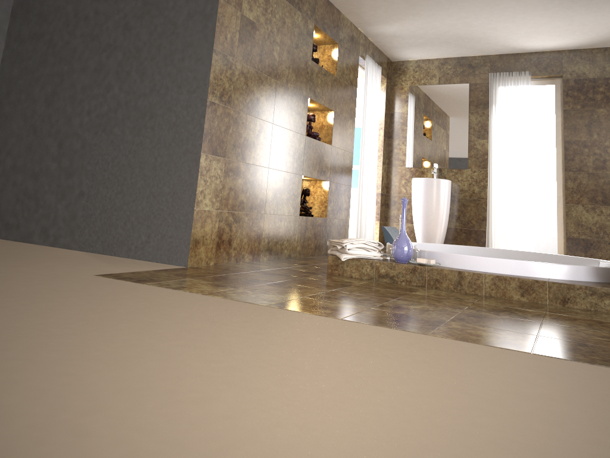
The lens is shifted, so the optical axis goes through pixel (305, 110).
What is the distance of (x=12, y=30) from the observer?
4.57 meters

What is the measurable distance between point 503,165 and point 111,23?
4542 millimetres

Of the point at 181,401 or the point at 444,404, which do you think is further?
the point at 444,404

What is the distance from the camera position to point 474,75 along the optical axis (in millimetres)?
6461

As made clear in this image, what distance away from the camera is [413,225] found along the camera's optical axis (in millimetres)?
6411

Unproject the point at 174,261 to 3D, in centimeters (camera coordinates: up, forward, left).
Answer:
(-95, 325, 83)

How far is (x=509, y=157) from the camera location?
239 inches

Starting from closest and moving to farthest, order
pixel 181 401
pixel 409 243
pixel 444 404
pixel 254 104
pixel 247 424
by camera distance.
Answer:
pixel 247 424 → pixel 181 401 → pixel 444 404 → pixel 409 243 → pixel 254 104

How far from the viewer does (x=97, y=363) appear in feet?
3.98

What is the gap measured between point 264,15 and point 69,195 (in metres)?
1.99

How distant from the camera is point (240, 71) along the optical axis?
3.76m

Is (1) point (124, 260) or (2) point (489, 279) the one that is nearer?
(2) point (489, 279)

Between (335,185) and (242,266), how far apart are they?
191cm

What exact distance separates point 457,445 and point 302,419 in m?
0.28

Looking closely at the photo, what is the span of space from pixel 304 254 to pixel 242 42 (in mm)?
2015

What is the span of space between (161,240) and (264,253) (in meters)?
0.95

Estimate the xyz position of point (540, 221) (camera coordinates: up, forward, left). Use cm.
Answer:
(-174, 809, -369)

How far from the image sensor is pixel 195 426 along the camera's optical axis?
2.99 ft

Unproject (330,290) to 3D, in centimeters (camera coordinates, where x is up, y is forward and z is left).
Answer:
(-94, 269, -14)

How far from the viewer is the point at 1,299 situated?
6.04 ft

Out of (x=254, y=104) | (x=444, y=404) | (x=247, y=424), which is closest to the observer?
(x=247, y=424)

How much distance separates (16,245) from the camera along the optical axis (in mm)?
3696

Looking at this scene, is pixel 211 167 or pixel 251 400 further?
pixel 211 167
